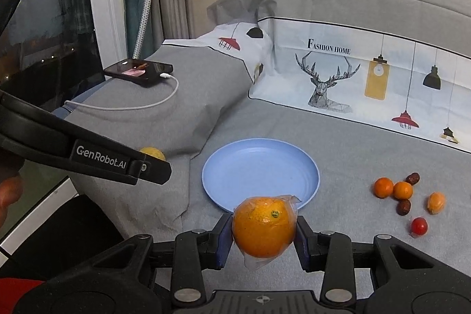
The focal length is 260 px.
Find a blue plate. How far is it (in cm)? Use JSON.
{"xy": [251, 167], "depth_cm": 46.3}
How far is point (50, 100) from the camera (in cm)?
105.9
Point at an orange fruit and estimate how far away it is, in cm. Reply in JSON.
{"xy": [263, 225], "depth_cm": 11.9}
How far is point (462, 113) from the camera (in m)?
0.566
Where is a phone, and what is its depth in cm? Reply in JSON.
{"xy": [143, 72], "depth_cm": 42.0}
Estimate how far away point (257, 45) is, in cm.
68.9
